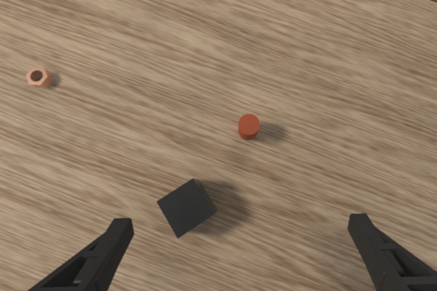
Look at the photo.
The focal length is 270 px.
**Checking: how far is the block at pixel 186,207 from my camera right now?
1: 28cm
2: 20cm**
2

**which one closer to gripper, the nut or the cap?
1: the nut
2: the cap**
2

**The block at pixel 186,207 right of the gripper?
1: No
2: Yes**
1

